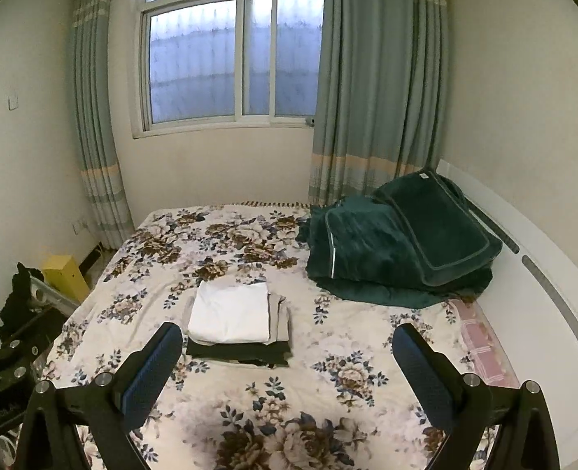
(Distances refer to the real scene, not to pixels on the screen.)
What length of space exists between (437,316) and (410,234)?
1.204 feet

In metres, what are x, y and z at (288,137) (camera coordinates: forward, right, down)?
(1.597, -0.001, -0.653)

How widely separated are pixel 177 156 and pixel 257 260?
3.572 ft

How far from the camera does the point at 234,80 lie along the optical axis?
4.885 ft

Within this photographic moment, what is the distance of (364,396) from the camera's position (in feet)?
2.010

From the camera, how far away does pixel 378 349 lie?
0.753m

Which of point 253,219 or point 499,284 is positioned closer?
point 499,284

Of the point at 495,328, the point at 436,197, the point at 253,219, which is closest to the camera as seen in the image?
the point at 495,328

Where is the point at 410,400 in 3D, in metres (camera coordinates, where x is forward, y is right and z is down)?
(0.578, 0.375, 0.500)

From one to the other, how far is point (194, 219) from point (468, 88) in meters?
1.900

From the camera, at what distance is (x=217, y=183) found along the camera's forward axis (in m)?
1.759

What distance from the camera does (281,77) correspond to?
1.496 meters

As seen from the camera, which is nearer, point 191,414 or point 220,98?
point 191,414

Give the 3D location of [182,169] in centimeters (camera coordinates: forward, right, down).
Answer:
(169.7, -78.4, -49.3)

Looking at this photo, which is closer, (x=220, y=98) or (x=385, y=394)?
(x=385, y=394)

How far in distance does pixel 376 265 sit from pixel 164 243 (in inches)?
41.63

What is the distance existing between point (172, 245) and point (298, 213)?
0.748 metres

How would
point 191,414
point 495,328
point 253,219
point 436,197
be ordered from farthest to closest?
point 253,219 → point 436,197 → point 495,328 → point 191,414

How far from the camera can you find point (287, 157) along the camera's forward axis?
1.670 m

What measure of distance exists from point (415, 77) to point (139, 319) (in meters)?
1.973

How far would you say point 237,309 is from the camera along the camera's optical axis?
0.680m

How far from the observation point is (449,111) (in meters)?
1.309

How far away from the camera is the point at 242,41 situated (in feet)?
4.399
